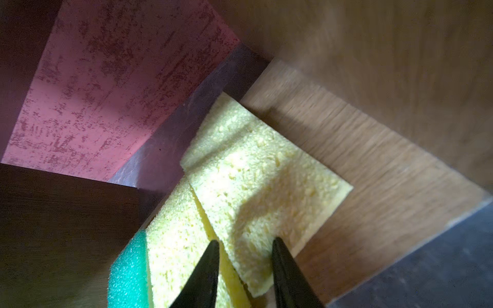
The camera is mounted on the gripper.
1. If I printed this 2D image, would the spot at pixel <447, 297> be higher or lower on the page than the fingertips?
lower
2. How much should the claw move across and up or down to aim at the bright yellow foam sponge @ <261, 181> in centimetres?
1.3 centimetres to the right, then 2.3 centimetres up
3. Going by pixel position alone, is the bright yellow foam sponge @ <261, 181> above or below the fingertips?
above
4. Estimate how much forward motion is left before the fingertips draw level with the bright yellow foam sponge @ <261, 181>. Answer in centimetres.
about 2.6 centimetres
